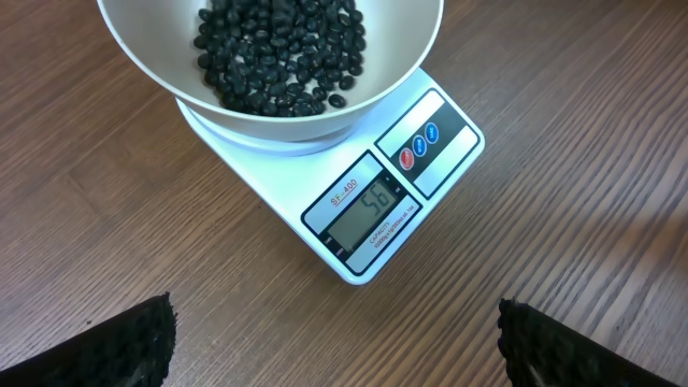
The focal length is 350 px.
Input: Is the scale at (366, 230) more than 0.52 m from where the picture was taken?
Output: No.
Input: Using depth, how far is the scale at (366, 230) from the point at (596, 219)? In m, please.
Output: 0.200 m.
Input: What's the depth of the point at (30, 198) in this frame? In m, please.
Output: 0.224 m.
